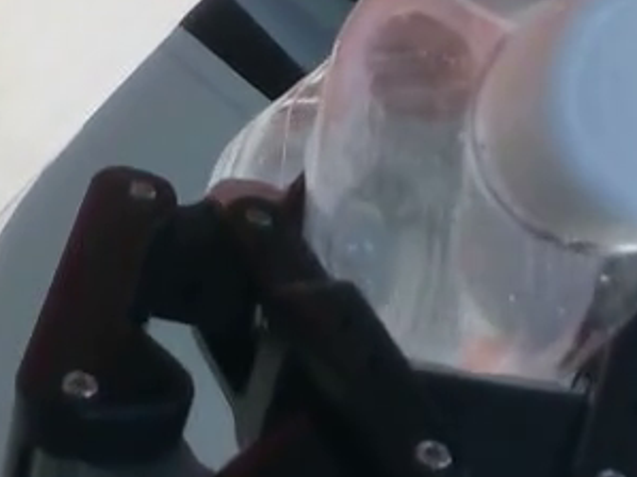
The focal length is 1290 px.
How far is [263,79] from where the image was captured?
127.0 cm

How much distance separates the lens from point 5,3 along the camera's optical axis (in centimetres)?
51.0

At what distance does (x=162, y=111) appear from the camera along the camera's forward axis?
1.234m

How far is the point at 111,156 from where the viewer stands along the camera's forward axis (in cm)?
122.9

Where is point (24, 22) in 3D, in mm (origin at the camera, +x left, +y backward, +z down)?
(119, -530, -87)

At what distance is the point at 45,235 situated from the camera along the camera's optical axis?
1214 mm

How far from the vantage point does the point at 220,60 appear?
1.254 meters

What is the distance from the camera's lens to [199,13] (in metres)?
1.273

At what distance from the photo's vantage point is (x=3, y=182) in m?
0.605

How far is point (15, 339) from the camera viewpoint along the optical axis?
1.187 m
